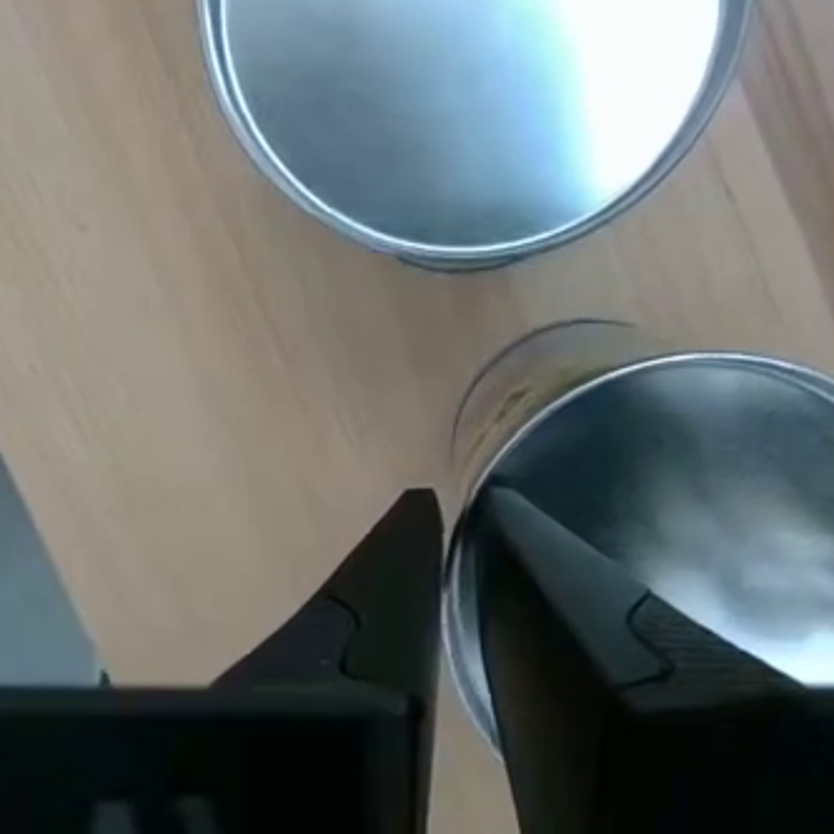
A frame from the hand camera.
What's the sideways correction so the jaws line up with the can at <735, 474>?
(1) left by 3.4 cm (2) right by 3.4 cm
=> 2
